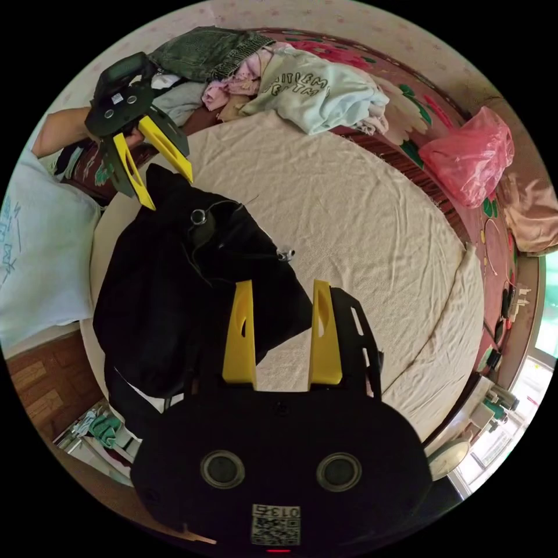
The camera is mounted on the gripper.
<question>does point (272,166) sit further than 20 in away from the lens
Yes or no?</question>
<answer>No</answer>
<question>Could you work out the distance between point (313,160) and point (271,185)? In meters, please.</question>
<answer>0.072 m</answer>
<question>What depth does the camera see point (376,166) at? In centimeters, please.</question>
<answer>18.1 cm</answer>
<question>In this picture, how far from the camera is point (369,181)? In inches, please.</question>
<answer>7.1 in</answer>
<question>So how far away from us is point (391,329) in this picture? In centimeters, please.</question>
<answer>18.3 cm</answer>
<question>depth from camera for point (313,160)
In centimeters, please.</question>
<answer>18.2 cm</answer>
